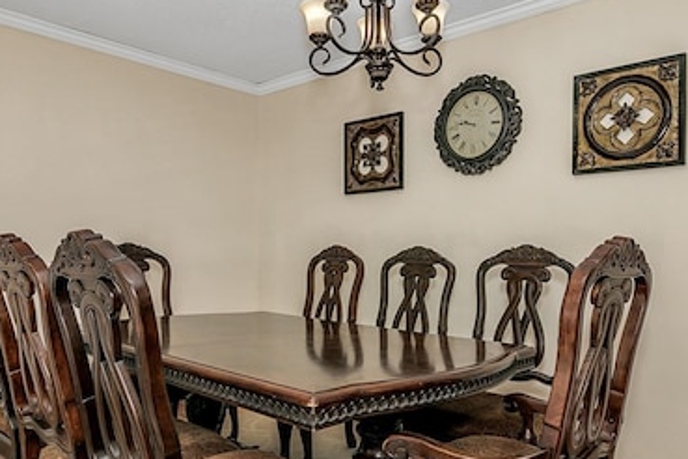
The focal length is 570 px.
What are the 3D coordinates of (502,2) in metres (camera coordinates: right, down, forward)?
(0.85, -1.19, 3.11)

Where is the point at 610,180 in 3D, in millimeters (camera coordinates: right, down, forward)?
(1295, -235, 2756)

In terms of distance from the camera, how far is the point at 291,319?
2757 millimetres

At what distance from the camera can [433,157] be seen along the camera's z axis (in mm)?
3516

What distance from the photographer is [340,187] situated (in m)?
4.11

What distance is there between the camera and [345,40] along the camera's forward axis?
12.5 ft

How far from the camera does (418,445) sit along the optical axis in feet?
4.23

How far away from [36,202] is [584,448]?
3.31m

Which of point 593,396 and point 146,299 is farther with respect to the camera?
point 593,396

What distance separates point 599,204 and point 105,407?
241cm

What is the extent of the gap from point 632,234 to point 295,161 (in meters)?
2.53

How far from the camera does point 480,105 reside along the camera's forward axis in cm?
328

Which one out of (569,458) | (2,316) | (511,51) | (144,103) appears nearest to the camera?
(569,458)

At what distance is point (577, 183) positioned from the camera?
9.43ft

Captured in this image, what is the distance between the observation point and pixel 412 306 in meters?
3.05

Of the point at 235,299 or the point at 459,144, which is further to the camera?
the point at 235,299

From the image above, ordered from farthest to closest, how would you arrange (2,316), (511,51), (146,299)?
(511,51), (2,316), (146,299)

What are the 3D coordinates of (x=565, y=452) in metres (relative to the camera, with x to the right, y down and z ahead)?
(0.49, 0.49, 1.21)

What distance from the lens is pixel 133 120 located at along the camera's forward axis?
157 inches

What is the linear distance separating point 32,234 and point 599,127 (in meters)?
3.20

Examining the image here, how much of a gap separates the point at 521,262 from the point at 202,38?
8.10ft

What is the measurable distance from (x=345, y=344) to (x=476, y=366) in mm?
557

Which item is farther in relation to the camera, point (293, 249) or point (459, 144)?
point (293, 249)
